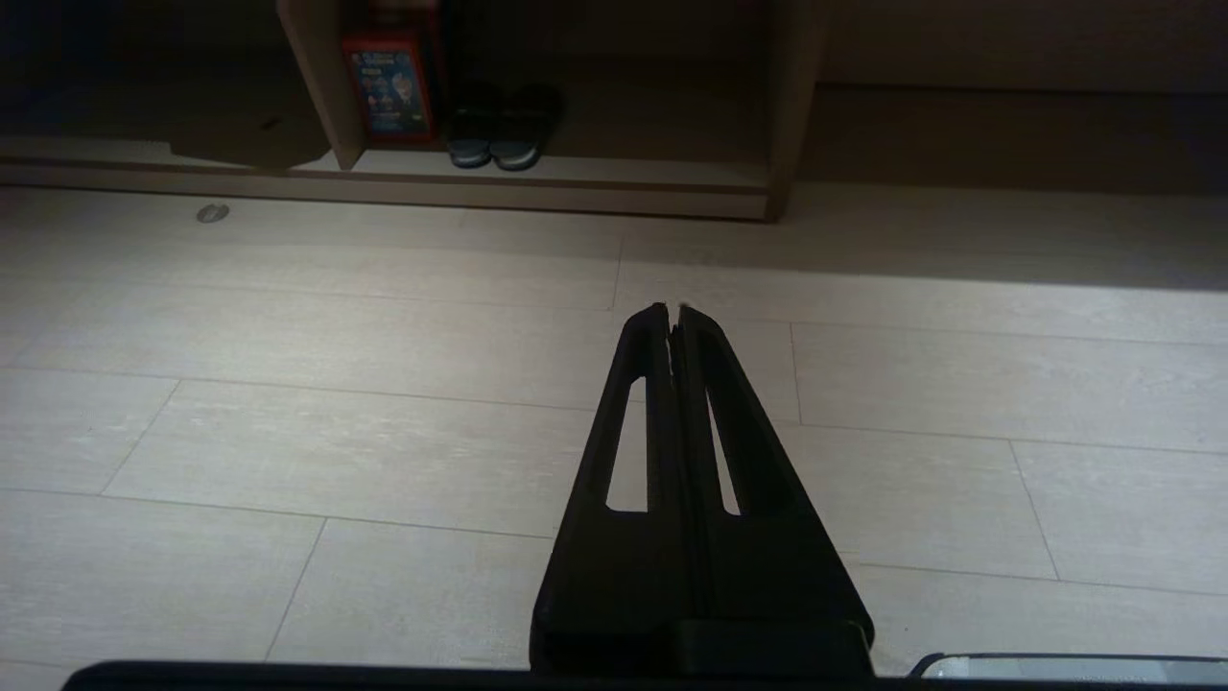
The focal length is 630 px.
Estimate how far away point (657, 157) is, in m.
1.172
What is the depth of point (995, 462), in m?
0.834
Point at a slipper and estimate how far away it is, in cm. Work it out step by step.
Pixel: (534, 104)
Opposite edges: (502, 115), (547, 138)
Size in pixels = √((547 - 502)² + (138 - 115)²) = 51 px
True size ≈ 10.2 cm
Depth = focal length · true size / size in pixels = 630 · 10.2 / 51 = 126.0 cm
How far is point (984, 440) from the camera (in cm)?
85.4
